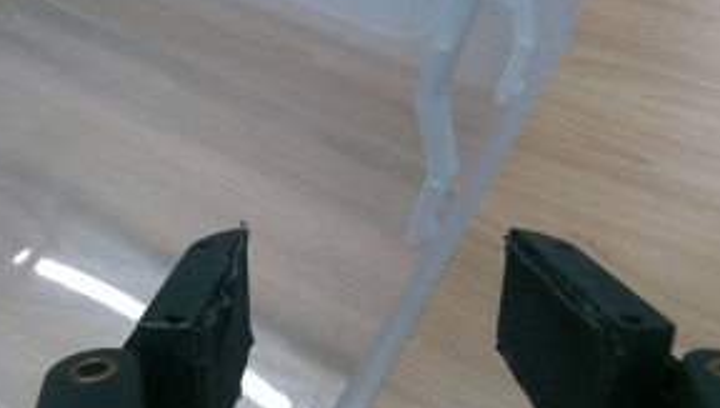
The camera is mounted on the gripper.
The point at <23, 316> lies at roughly 19.5 cm from the camera.
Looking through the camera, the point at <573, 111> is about 28.2 cm away.
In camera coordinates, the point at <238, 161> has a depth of 24.7 cm.
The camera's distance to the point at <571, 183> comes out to 25.3 cm.
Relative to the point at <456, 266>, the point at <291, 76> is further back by 6.1 cm.
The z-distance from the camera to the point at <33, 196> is 22.9 cm.
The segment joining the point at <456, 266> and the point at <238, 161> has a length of 10.7 cm.
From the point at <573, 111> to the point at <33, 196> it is 25.9 cm.
